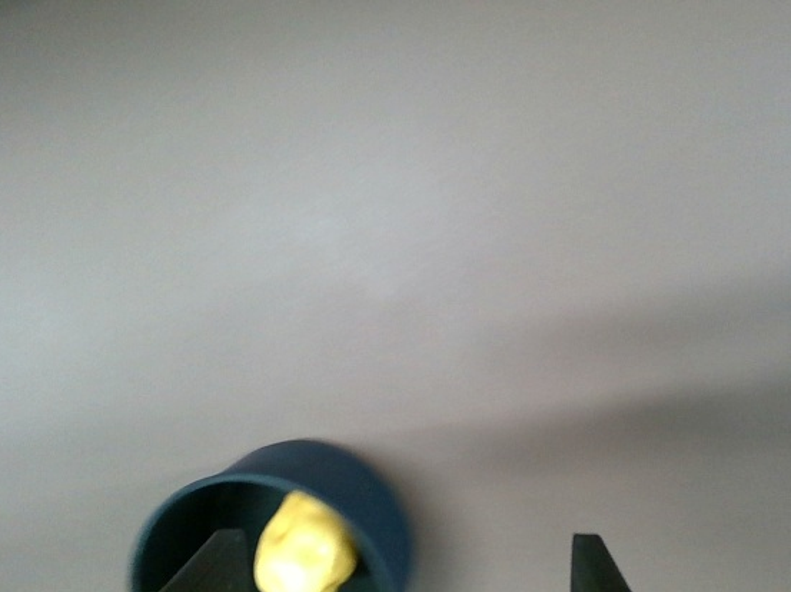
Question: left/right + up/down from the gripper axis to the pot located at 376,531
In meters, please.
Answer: 0.033 to the left, 0.074 down

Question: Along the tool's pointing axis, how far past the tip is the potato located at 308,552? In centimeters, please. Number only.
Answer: 17.8

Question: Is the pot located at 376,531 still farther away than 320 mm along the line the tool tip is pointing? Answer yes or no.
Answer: No.

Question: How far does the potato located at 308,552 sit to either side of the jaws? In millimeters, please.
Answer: 79 to the left

